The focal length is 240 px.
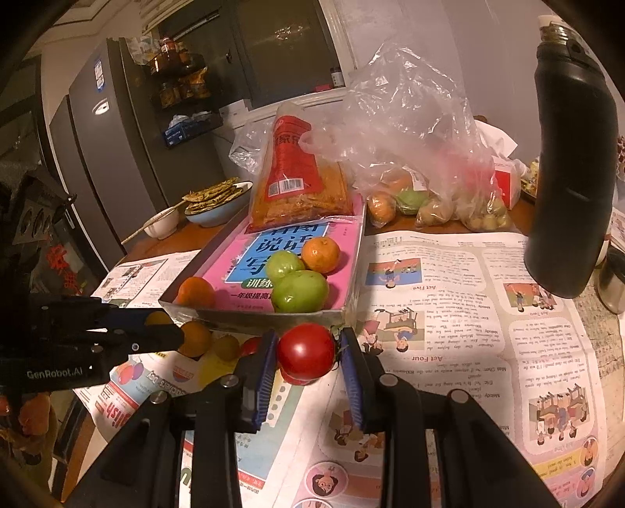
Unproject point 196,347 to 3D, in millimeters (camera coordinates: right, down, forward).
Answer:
(-112, 73, 209)

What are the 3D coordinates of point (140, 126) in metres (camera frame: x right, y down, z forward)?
(-0.753, -0.650, 0.714)

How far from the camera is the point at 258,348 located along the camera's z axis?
102 millimetres

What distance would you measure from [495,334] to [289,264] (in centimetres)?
20.4

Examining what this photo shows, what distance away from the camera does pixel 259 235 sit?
38.9 cm

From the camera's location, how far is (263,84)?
3.601 feet

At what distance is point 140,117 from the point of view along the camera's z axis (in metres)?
0.692

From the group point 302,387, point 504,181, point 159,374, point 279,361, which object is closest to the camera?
point 279,361

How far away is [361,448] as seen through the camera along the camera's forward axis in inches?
4.93

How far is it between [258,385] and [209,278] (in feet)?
0.887

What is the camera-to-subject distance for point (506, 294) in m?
0.183

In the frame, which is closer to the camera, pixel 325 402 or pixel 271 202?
pixel 325 402

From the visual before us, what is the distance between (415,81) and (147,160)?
3.504 ft

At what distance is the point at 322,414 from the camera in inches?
5.99

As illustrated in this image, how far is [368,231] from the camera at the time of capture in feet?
1.099

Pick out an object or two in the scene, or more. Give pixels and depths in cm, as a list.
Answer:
- red tomato (307, 349): 10.6 cm

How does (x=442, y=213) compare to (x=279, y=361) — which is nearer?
(x=279, y=361)

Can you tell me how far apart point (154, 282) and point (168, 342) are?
0.310m
